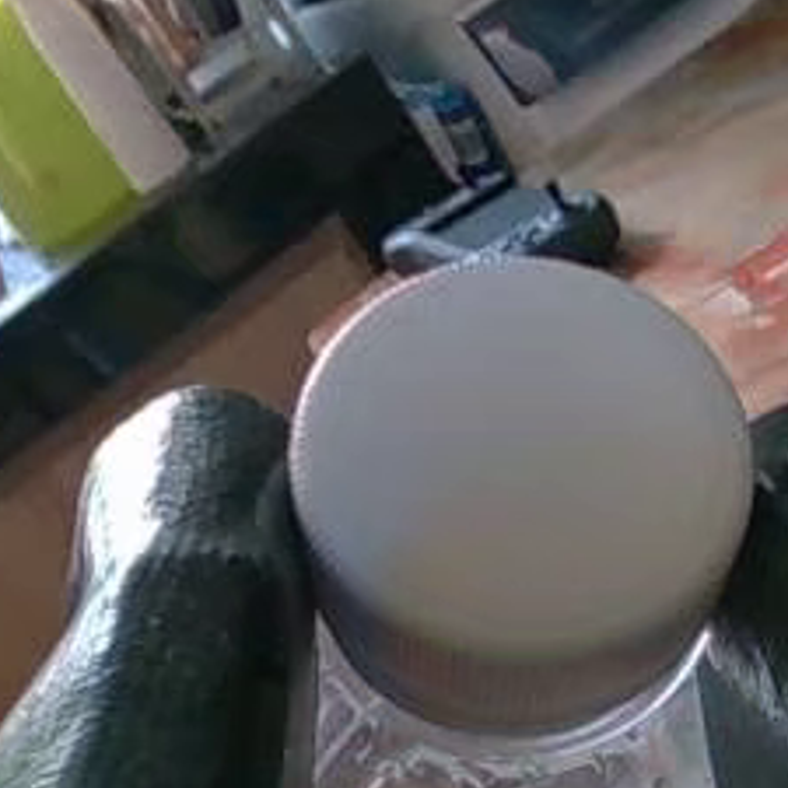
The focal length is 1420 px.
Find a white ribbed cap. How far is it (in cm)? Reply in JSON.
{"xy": [523, 474], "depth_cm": 8.7}
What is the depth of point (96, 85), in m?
1.126
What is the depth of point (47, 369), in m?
1.122
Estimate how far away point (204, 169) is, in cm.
112.1
